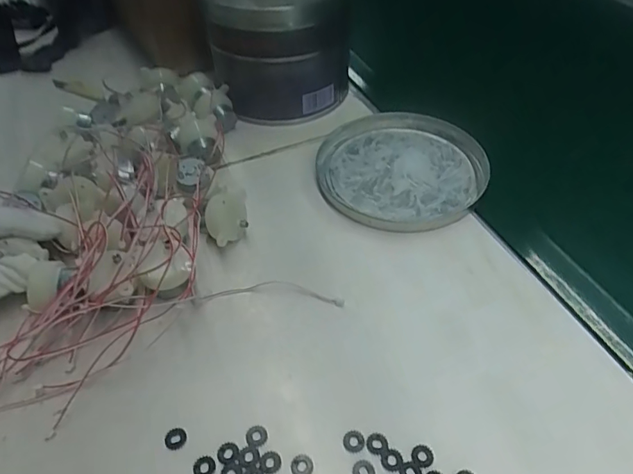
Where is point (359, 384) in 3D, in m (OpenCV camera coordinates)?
(0.024, 0.081, 0.265)

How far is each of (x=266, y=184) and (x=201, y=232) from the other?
3.01 inches

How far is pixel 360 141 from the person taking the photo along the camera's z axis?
0.415 meters

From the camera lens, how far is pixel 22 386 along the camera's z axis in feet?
0.866

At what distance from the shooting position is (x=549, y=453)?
237mm

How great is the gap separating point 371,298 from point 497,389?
0.089m

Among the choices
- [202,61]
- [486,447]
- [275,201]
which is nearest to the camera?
[486,447]

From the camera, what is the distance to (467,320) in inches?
11.28

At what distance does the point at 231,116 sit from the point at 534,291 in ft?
0.900

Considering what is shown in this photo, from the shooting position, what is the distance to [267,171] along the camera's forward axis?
400 millimetres

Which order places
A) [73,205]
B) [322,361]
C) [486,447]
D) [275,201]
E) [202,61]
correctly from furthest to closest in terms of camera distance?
[202,61], [275,201], [73,205], [322,361], [486,447]

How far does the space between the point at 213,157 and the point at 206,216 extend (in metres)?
0.074

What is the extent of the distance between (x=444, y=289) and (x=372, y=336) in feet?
0.189

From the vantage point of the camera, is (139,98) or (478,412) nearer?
(478,412)

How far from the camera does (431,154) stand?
400mm

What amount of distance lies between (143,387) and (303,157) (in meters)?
0.222

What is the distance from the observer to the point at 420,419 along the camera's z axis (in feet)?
0.816

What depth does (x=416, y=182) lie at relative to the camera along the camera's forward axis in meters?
0.374

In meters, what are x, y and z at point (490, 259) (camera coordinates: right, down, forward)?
(0.116, 0.015, 0.323)

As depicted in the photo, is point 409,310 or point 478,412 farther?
point 409,310

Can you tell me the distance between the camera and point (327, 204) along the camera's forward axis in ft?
1.192

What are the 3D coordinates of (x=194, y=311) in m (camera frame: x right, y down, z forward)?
(-0.076, 0.046, 0.300)

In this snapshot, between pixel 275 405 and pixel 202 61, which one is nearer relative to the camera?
pixel 275 405
